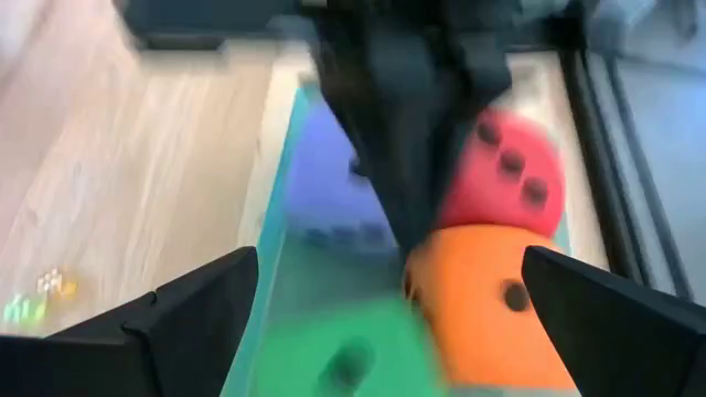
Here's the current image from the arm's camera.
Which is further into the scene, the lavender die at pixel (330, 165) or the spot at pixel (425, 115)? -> The lavender die at pixel (330, 165).
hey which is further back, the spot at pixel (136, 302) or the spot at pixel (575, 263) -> The spot at pixel (575, 263).
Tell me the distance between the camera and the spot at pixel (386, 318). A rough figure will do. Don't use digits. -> Sixteen centimetres.
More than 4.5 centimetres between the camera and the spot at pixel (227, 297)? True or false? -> True.
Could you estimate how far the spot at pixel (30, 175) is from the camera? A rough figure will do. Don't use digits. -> Twenty-four centimetres.
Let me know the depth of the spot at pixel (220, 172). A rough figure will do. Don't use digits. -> Twenty-seven centimetres.
